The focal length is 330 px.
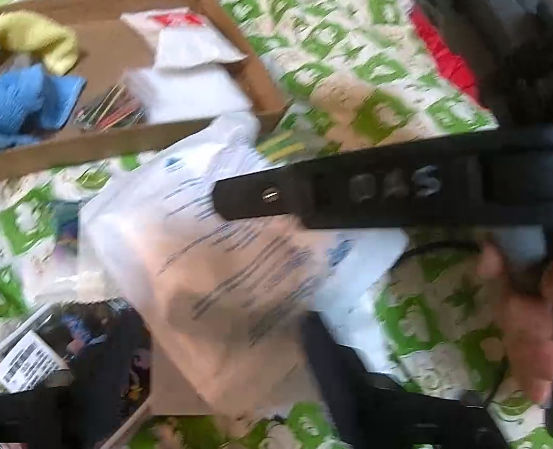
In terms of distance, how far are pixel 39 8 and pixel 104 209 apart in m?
0.268

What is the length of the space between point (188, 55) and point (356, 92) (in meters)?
0.134

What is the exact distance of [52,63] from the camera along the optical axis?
19.5cm

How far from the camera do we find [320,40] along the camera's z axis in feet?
0.912

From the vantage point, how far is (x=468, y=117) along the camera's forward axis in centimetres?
19.7

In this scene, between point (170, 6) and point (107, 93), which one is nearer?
point (107, 93)

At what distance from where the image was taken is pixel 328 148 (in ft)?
0.785

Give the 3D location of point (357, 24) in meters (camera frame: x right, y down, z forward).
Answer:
(0.089, -0.197, 0.274)

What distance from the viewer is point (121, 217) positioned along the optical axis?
130mm

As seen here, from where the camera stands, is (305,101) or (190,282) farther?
(305,101)

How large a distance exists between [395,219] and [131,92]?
0.703 feet

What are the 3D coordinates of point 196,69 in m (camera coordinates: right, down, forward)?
(-0.061, -0.128, 0.240)

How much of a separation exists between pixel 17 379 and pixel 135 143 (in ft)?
0.512

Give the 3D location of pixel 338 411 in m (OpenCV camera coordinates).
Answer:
(0.018, 0.049, 0.076)

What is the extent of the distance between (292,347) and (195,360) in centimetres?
4.0

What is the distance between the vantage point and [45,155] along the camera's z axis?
0.159 meters

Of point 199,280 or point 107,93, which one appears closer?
point 199,280

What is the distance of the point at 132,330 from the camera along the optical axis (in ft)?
0.284

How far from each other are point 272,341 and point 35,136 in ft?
0.633

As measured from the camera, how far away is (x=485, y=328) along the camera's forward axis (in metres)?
0.157

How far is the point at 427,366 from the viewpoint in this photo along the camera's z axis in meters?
0.178

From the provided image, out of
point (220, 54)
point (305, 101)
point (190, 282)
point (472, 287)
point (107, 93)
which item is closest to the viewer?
point (190, 282)

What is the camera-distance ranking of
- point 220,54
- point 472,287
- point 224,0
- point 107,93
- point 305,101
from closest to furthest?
1. point 472,287
2. point 107,93
3. point 220,54
4. point 305,101
5. point 224,0
